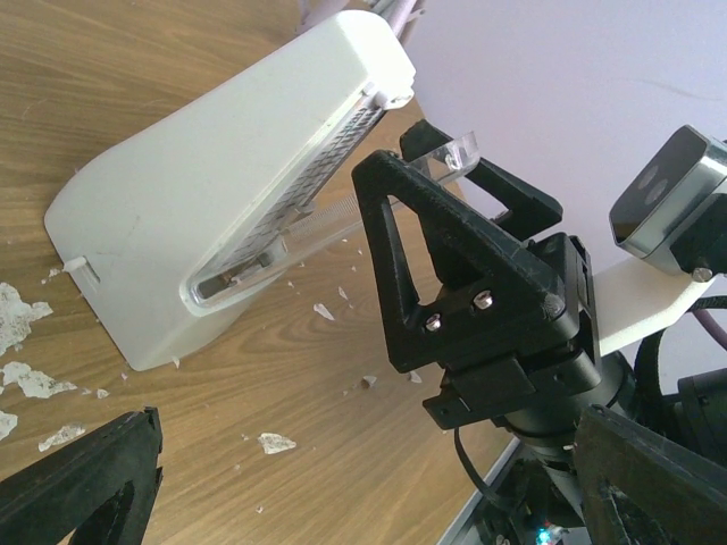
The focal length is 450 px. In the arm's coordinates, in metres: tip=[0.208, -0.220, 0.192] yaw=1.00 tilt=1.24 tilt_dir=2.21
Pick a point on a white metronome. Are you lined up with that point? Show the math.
White metronome: at (167, 224)
Spot straight below the gripper: (74, 524)
Gap right in the picture ≈ -0.026 m (measured parallel to the ground, though from here the point appears right of the landing spot)
Gap up in the picture ≈ 0.109 m
Picture right, in the arm's axes = (cos(yaw), sin(yaw)) = (cos(1.00), sin(1.00)) = (0.540, 0.841)
Picture up, in the arm's axes = (-sin(yaw), cos(yaw)) = (-0.841, 0.540)
Move = gap right × picture right + gap up × picture up = -0.026 × (0.540, 0.841) + 0.109 × (-0.841, 0.540) = (-0.106, 0.037) m
Goal = tip + move = (0.208, -0.220) + (-0.106, 0.037) = (0.102, -0.183) m
Length of the move = √((-0.106)² + 0.037²) = 0.112 m
Lined up (within 0.02 m)? 0.112 ≥ 0.02, so no
